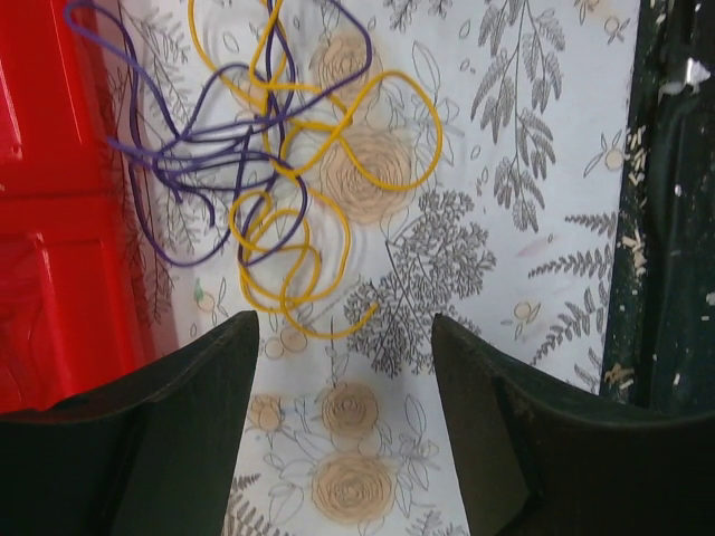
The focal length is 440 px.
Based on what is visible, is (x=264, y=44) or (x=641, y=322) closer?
(x=264, y=44)

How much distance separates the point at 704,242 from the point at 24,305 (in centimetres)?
29.5

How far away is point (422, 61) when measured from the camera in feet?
0.57

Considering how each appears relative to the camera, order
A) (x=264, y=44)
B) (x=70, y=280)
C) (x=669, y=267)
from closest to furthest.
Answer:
(x=70, y=280) < (x=264, y=44) < (x=669, y=267)

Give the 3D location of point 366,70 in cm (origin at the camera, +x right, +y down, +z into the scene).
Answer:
(0.7, -8.1, 17.5)

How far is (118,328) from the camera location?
0.16 m

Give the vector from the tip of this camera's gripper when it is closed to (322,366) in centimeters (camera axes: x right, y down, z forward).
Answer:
(-1.1, 2.5, 4.9)

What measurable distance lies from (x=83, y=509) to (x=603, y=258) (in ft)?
0.65

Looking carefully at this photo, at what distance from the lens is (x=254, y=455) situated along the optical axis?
20.7 cm

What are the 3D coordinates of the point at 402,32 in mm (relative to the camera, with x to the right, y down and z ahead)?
(21, -95, 172)

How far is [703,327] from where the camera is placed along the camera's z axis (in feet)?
0.65

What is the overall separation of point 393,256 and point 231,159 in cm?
7.9

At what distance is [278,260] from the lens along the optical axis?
190 mm

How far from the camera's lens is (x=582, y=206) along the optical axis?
0.18 meters

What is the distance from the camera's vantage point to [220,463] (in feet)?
0.35

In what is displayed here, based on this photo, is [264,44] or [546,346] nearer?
[264,44]

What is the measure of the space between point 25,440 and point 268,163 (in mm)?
151

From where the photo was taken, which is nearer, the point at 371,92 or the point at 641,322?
the point at 371,92

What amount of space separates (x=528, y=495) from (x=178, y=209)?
0.17 m

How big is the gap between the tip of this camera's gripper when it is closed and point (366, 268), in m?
0.05

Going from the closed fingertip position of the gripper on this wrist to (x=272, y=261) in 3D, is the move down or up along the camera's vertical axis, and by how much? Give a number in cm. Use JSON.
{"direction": "up", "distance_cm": 2.2}

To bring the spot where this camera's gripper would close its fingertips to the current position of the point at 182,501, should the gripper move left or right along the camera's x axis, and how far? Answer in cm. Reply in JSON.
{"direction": "left", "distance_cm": 3.0}

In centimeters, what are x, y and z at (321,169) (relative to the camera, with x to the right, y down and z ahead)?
(-1.1, -4.3, 18.2)

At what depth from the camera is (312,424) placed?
0.20 metres

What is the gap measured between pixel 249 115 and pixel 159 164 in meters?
0.04

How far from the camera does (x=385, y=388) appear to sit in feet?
0.66

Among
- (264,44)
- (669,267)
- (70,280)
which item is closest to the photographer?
(70,280)
